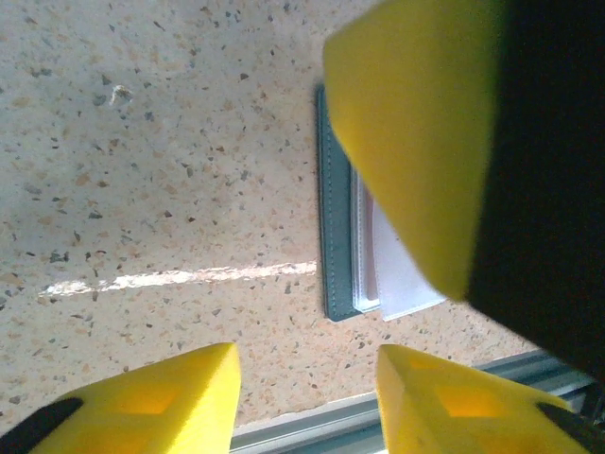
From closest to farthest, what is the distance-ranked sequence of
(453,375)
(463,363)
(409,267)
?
(453,375)
(409,267)
(463,363)

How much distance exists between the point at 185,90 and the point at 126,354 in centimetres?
9.9

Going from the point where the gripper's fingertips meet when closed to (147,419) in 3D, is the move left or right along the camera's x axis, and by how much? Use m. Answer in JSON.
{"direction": "left", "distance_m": 0.026}

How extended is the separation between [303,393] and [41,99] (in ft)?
0.533

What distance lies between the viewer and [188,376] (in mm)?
72

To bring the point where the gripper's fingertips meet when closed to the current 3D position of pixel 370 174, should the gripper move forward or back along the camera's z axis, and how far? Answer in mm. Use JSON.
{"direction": "back", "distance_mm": 40}

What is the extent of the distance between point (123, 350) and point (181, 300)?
28 mm

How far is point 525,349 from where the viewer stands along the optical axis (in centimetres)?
26.7

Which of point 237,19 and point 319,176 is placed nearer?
point 237,19

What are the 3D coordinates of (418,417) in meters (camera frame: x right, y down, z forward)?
(0.019, 0.032, 0.061)

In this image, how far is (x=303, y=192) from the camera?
15.3cm

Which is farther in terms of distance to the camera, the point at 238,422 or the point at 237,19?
the point at 238,422

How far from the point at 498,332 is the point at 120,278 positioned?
23.3 cm

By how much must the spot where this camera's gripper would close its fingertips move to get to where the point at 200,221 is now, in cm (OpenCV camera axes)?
(-3.9, -3.6, 4.4)

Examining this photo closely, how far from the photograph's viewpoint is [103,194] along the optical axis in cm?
12.1

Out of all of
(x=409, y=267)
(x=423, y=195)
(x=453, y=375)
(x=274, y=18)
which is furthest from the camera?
(x=409, y=267)

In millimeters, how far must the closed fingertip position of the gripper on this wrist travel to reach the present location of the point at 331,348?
94

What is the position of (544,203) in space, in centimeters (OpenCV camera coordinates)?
(2.1, -0.2, 3.1)

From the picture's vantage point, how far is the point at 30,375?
0.125 meters

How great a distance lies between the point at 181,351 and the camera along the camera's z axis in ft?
0.485

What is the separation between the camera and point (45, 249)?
11.7 cm

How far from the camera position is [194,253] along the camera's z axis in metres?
0.139

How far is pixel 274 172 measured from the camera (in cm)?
14.5

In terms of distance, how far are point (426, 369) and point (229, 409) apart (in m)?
0.044

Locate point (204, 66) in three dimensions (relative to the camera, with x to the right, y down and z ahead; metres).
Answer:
(-0.033, -0.054, 0.123)

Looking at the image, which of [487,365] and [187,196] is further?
[487,365]

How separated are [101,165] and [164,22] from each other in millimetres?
49
